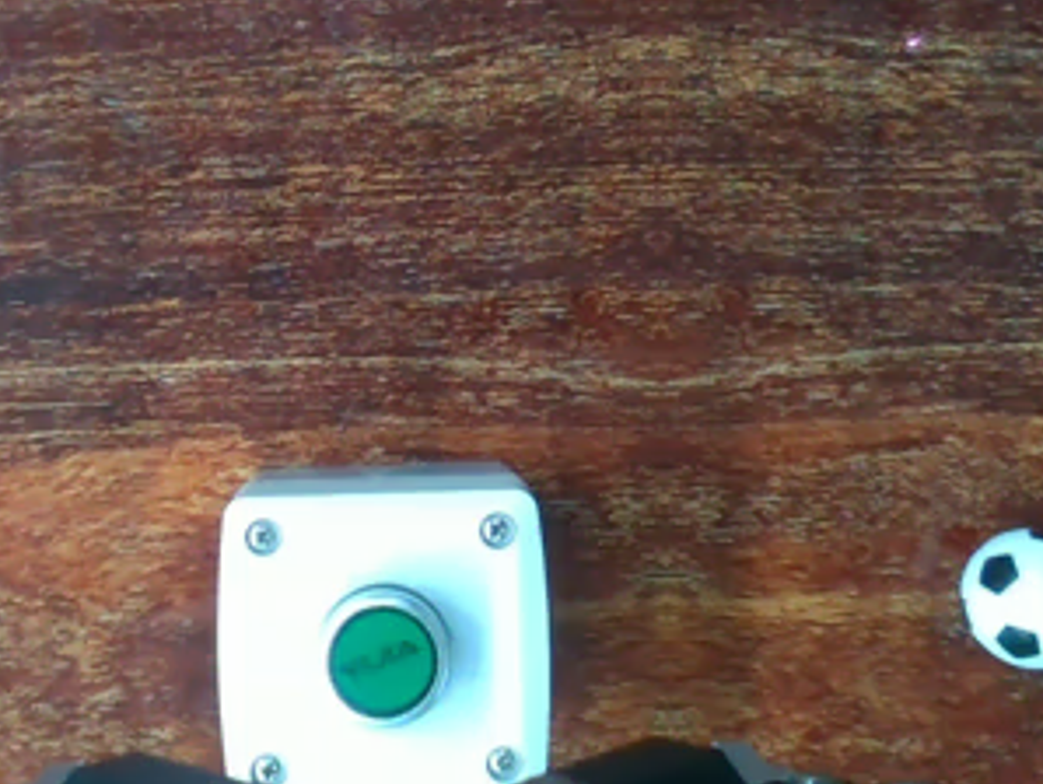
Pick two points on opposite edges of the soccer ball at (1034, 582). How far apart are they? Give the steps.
Physical span ≈ 3.3 cm
Opposite edges: (1034, 533), (1034, 666)
Apparent span = 666 - 533 = 133 px
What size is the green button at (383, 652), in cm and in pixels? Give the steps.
Physical span ≈ 2.4 cm
Opposite edges: (383, 607), (383, 719)
Apparent span = 719 - 607 = 112 px
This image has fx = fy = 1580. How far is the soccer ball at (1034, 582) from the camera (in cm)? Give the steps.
Distance from the camera = focal length × physical span / apparent span = 1580 × 3.3 / 133 = 39.2 cm
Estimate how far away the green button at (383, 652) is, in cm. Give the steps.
Distance from the camera = focal length × physical span / apparent span = 1580 × 2.4 / 112 = 33.9 cm
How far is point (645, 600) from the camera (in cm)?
42.2
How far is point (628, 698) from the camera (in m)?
0.421
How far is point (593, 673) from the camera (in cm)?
42.1
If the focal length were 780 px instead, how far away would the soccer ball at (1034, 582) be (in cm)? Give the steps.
Distance from the camera = focal length × physical span / apparent span = 780 × 3.3 / 133 = 19.4 cm
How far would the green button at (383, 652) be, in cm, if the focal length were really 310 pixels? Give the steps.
Distance from the camera = focal length × physical span / apparent span = 310 × 2.4 / 112 = 6.6 cm
